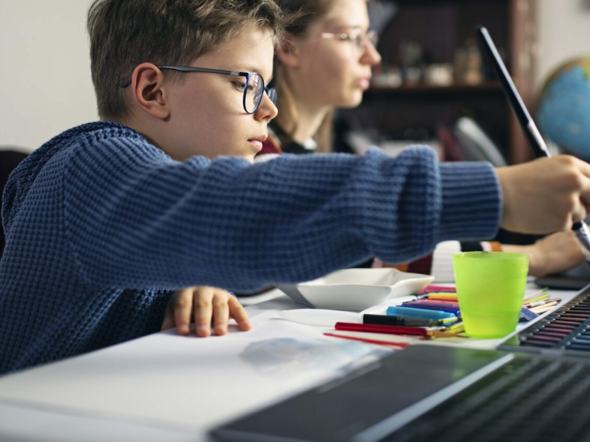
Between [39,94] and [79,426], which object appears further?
[39,94]

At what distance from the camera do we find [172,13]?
92cm

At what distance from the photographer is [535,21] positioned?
2797 mm

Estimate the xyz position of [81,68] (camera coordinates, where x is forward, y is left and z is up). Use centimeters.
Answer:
(267, 70, 50)

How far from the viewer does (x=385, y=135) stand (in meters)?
2.98

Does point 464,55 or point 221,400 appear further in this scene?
point 464,55

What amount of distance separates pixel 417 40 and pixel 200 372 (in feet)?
8.26

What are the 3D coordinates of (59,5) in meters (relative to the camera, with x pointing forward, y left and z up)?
(2.57, 0.75, 0.69)

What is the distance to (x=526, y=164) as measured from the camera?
24.0 inches

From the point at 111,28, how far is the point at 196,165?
387 millimetres

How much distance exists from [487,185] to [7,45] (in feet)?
6.99

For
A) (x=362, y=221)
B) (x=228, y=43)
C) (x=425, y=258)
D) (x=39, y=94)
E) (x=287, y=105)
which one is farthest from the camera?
(x=39, y=94)

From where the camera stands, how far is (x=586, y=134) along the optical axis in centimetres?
228

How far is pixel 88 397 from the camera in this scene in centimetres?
54

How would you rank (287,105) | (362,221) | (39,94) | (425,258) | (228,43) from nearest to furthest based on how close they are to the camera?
(362,221)
(228,43)
(425,258)
(287,105)
(39,94)

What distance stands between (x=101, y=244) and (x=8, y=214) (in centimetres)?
26

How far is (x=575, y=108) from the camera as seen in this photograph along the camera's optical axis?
2282 mm

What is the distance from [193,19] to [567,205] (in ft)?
1.69

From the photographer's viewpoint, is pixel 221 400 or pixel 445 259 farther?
pixel 445 259

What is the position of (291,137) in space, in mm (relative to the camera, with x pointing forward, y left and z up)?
(1642, 8, 173)

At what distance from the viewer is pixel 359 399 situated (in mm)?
490

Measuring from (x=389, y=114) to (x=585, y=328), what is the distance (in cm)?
236

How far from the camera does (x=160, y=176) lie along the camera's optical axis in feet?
2.15
